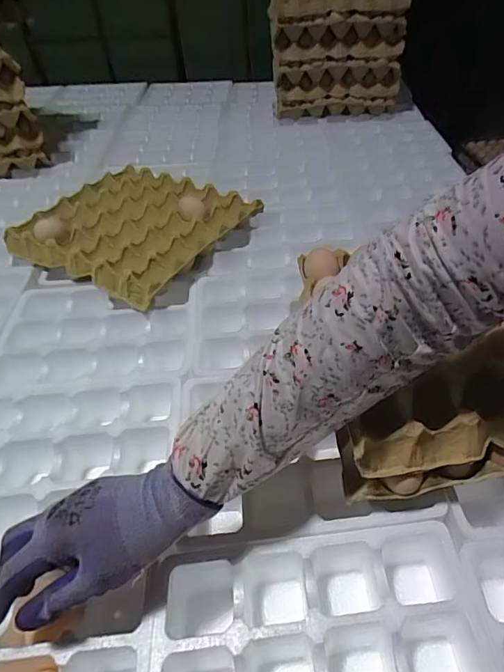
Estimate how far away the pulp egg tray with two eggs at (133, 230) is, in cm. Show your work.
Opposite edges: (4, 241), (262, 202)
Actual size ≈ 41.0 cm
Size in pixels = sqrt((262 - 4)^2 + (241 - 202)^2) = 261 px
Focal length ≈ 460 px
Distance from the camera = focal length * actual size / size in pixels = 460 * 41.0 / 261 = 72.3 cm
